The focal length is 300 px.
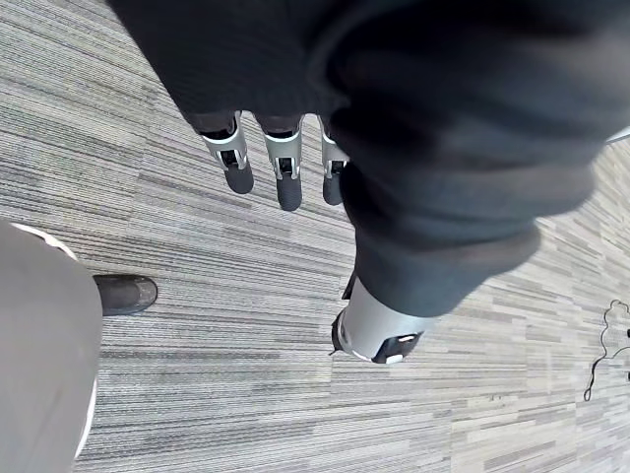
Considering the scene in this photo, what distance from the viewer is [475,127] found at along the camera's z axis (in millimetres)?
57

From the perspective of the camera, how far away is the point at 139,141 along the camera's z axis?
54.5 centimetres

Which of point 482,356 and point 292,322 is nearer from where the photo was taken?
point 292,322

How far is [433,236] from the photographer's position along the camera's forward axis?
0.269 ft

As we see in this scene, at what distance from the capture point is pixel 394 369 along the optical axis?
2.740 ft

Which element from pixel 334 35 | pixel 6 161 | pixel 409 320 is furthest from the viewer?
pixel 6 161

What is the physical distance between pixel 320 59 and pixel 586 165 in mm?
65

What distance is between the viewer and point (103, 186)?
51.4 centimetres

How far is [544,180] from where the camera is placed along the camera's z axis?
6.7 cm

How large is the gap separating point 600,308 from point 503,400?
112.2cm

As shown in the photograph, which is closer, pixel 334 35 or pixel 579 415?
pixel 334 35

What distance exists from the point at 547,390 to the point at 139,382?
1555 mm

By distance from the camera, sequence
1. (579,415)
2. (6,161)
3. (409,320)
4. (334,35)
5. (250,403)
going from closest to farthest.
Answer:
(334,35)
(409,320)
(6,161)
(250,403)
(579,415)

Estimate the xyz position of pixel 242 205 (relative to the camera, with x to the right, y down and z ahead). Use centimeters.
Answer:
(-17.3, -8.8, 63.7)

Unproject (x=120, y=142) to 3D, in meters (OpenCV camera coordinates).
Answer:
(-0.361, -0.185, 0.531)

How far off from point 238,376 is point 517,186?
652 millimetres

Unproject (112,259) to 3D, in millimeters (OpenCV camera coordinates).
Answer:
(-364, 23, 515)

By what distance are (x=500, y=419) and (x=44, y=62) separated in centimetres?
156.9

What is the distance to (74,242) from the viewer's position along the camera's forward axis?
19.27 inches

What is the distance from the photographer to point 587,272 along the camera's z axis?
162.8 cm

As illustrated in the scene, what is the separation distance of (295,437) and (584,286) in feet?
5.71

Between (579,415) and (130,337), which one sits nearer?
(130,337)

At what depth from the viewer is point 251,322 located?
63.4cm
